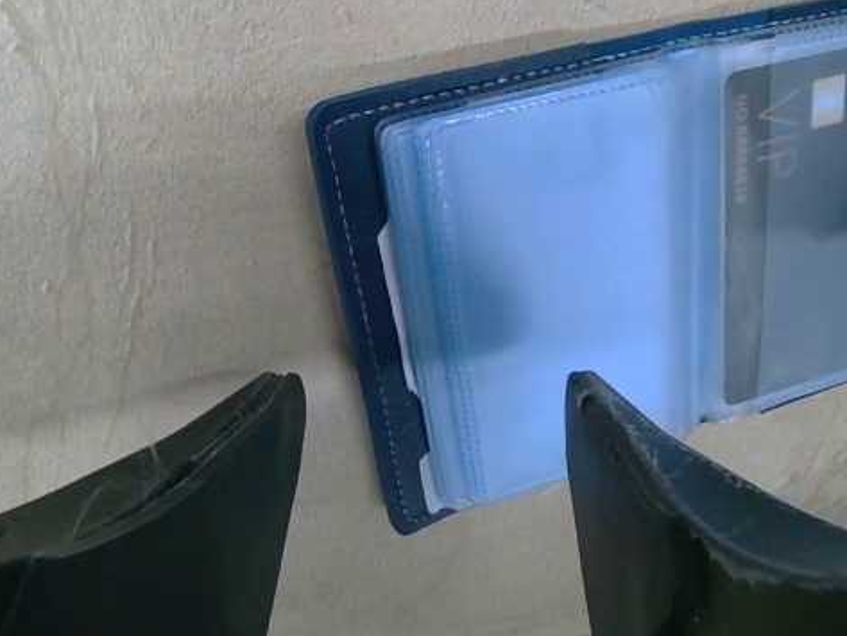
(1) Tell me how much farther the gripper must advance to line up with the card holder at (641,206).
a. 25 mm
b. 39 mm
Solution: b. 39 mm
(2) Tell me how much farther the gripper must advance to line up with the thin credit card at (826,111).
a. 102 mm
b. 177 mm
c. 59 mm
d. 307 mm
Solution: c. 59 mm
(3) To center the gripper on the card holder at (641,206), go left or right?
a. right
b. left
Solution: a. right
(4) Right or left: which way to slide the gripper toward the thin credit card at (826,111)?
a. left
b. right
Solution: b. right
